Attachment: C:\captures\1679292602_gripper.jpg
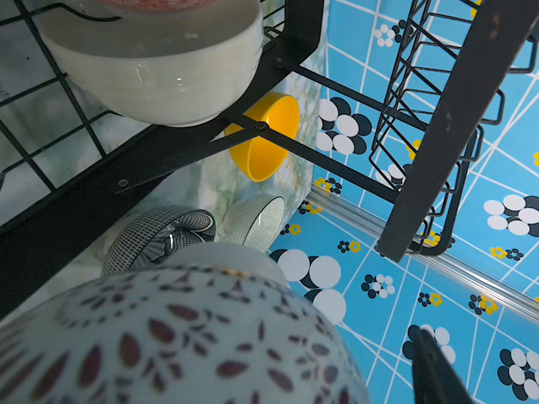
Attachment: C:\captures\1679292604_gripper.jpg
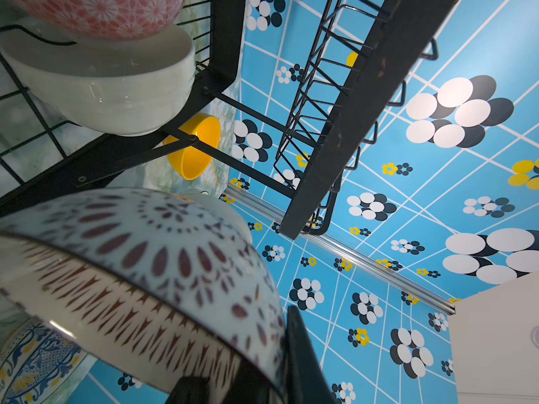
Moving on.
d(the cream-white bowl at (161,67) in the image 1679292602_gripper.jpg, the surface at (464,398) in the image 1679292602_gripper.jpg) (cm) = 17.3
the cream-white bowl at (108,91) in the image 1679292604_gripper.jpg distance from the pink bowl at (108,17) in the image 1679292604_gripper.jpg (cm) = 3.7
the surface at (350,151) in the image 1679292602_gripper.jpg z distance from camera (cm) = 71.3
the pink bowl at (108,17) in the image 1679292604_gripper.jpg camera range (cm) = 11.3
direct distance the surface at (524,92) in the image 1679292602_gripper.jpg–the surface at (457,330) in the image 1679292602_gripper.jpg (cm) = 51.1
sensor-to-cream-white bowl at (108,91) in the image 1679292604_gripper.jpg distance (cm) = 13.6
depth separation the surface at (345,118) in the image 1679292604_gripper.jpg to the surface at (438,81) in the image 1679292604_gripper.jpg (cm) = 30.9
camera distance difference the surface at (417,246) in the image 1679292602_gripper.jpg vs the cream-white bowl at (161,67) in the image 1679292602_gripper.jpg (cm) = 3.9
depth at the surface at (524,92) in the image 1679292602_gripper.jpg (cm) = 43.1
